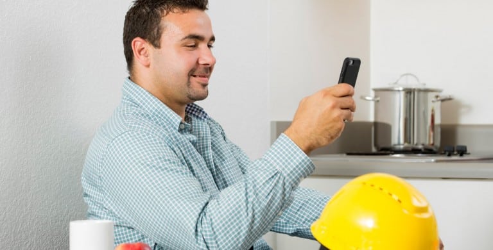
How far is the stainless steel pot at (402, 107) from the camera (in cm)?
234.4
